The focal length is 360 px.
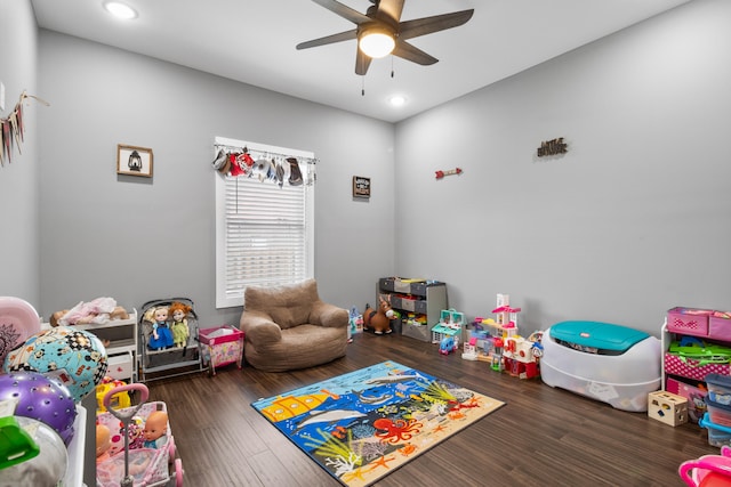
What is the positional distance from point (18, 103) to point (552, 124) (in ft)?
13.8

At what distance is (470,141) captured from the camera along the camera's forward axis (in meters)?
4.30

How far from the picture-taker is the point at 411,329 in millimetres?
4527

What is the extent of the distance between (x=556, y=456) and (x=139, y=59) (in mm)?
4585

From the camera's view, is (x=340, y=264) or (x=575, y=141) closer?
(x=575, y=141)

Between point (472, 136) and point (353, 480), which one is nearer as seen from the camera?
point (353, 480)

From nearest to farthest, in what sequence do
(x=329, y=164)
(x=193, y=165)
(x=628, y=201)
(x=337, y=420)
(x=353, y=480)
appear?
(x=353, y=480) < (x=337, y=420) < (x=628, y=201) < (x=193, y=165) < (x=329, y=164)

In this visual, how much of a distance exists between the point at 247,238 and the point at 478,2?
3.10 metres

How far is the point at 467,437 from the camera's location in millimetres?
2248

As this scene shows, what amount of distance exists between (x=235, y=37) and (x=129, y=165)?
153 cm

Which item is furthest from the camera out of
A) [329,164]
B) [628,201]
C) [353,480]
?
[329,164]

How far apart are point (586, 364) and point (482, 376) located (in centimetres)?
86

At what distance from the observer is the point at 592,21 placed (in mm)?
2879

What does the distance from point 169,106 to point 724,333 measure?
4.85 meters

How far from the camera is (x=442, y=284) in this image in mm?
4566

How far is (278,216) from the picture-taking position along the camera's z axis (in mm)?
4250

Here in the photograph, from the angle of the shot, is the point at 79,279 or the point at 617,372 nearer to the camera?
the point at 617,372

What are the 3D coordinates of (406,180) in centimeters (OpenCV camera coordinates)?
(59, -92, 518)

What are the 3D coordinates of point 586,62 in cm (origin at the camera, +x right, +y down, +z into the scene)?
(201, -165, 324)

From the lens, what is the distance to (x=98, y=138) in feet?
10.4

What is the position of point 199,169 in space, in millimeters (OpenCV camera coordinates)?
(-1724, -770, 3689)

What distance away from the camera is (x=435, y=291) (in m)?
4.43

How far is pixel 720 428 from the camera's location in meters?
2.10
